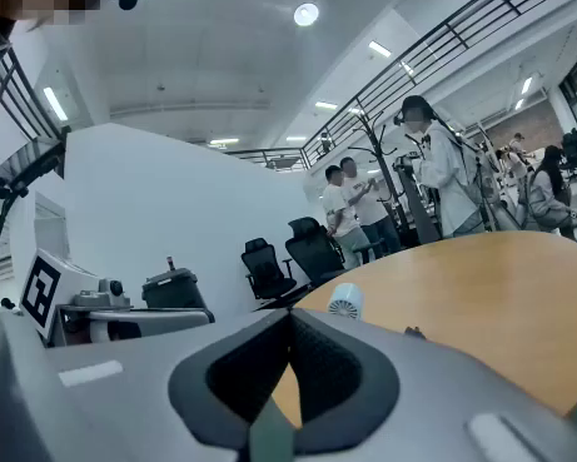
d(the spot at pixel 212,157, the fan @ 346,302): 2.81 m
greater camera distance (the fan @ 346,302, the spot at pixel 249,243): the spot at pixel 249,243
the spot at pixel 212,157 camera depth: 2.52 m
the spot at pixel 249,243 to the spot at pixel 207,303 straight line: 0.94 m
